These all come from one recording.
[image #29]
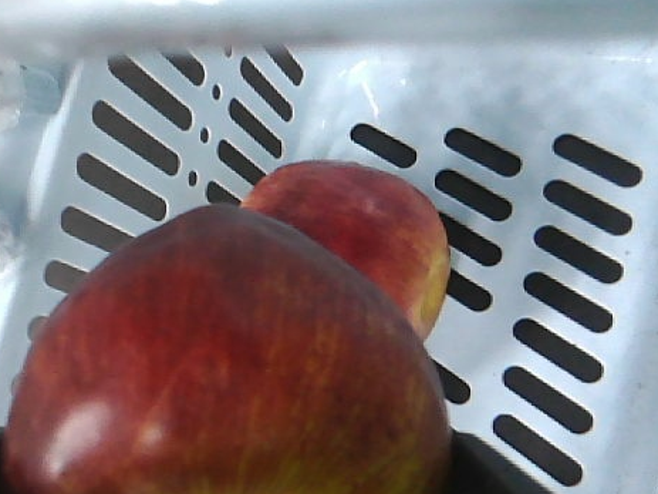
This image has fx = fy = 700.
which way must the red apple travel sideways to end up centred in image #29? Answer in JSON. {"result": "right"}
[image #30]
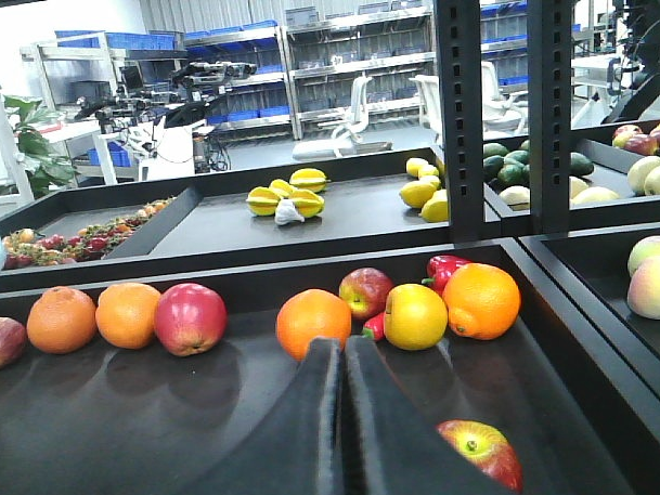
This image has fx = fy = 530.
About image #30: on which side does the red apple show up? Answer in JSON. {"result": "right"}
